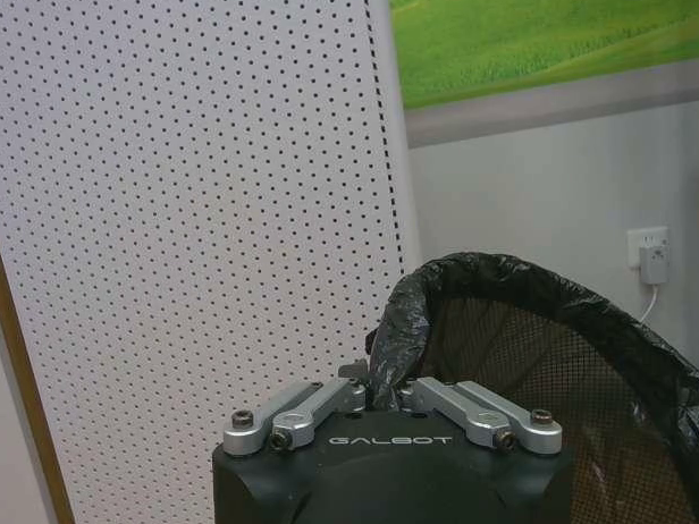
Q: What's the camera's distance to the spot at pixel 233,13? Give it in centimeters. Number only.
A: 51
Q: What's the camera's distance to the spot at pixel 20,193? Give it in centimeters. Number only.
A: 57
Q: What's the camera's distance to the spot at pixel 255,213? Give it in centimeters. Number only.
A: 54
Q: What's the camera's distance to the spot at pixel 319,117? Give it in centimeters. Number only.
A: 52
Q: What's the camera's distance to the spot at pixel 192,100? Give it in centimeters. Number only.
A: 53
